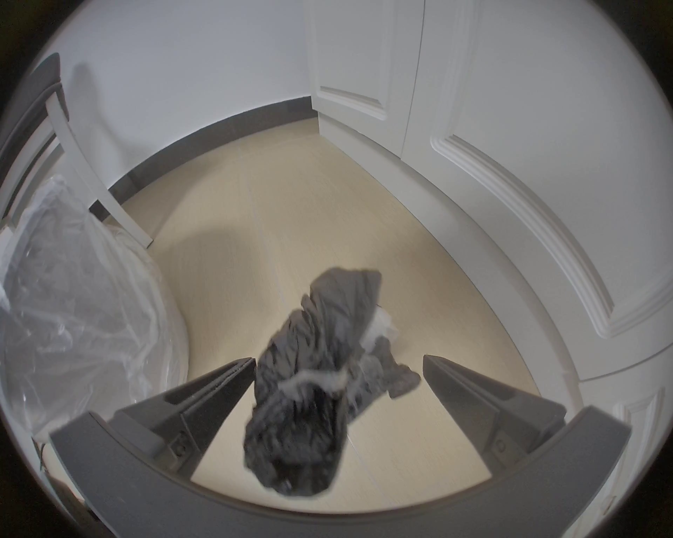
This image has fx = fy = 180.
Prompt: Along the viewing direction, how far away is pixel (184, 250)?
Response: 29.1 centimeters

Prompt: Please tell me the depth of pixel (466, 285) as seen from the camera.
Response: 24.1 centimeters

Prompt: Estimate depth: pixel (236, 237).
Response: 29.9 centimeters

Prompt: From where the camera stands, is pixel (391, 125) or pixel (300, 131) closer?
Response: Pixel (391, 125)

Prompt: What is the distance between the camera and pixel (237, 257)?
Response: 27.7 centimeters

Prompt: So how far away from us is pixel (482, 193) in this picture?
Response: 15.6 centimeters

Prompt: Estimate the true distance between pixel (391, 125) and pixel (466, 285).
Response: 27.6 centimeters

